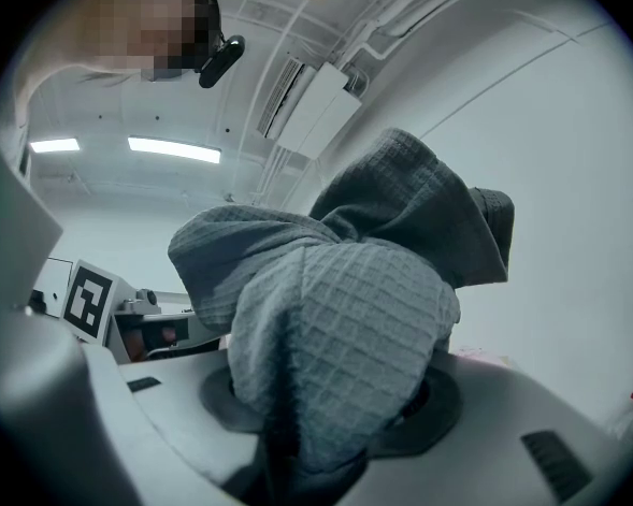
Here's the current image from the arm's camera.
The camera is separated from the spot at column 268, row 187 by 264.9 cm.
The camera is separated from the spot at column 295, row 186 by 262.2 cm.
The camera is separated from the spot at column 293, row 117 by 139.6 cm.
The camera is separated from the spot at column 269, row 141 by 207.7 cm.
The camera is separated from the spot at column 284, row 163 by 225.7 cm.
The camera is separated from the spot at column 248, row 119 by 141.6 cm.
